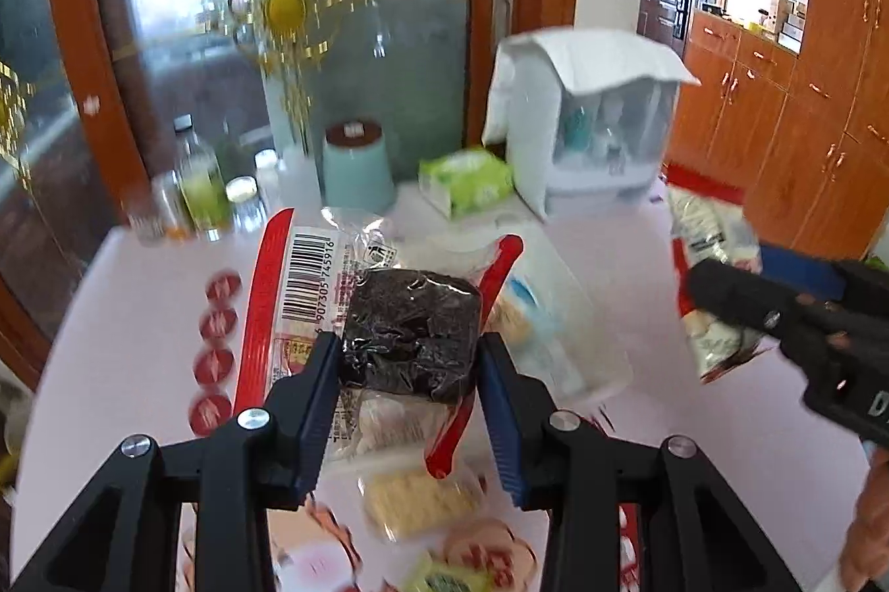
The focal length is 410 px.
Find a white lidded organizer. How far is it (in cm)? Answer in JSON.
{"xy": [589, 124], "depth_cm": 54.5}
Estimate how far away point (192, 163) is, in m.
0.567
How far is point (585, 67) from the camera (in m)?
0.458
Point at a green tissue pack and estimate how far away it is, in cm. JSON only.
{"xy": [464, 181], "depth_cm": 62.2}
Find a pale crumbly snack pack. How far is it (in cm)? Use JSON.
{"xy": [417, 504], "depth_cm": 29.7}
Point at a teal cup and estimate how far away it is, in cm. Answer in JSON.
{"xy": [355, 168], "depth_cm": 59.3}
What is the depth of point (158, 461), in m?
0.062
